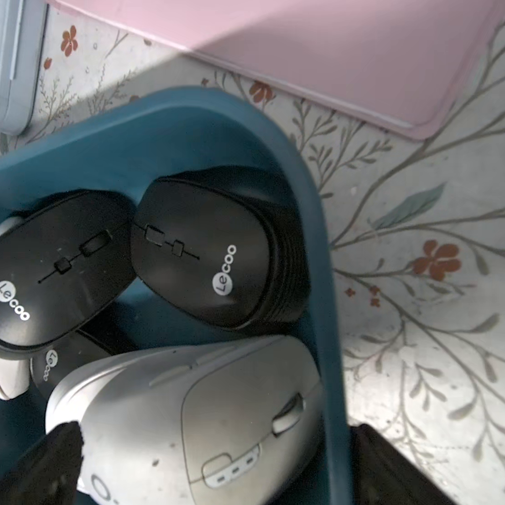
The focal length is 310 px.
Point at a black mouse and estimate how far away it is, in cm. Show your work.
Location: (54, 268)
Endpoints: (20, 223), (85, 321)
Span in pixels = √((85 - 20)² + (321 - 223)²) = 118 px
Actual span ≈ 5.6 cm
Distance = focal length × actual span / span in pixels = 310 × 5.6 / 118 = 14.7 cm
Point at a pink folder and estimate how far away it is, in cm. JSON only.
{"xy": [380, 58], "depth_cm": 12.6}
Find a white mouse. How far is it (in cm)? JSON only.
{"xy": [200, 421], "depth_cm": 10.5}
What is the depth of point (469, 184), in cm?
11.8
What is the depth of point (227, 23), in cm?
15.0
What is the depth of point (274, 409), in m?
0.112
